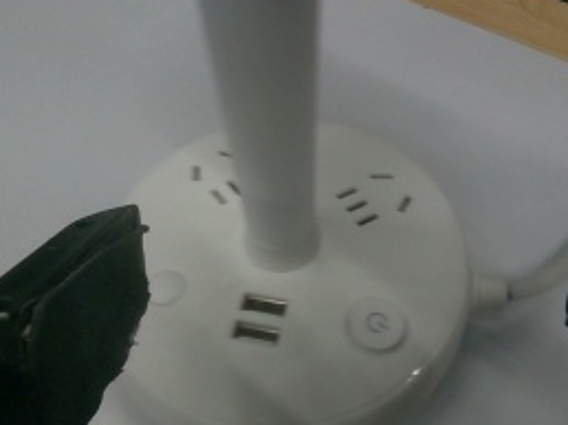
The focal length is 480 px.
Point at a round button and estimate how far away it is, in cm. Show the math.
Position in the image: (375, 318)
Edges: (348, 323), (406, 323)
Size in pixels = 406 - 348 = 58 px
True size ≈ 1.6 cm
Distance from the camera = focal length · true size / size in pixels = 480 · 1.6 / 58 = 13.2 cm
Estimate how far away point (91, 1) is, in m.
0.297
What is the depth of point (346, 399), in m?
0.122
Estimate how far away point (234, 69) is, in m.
0.093
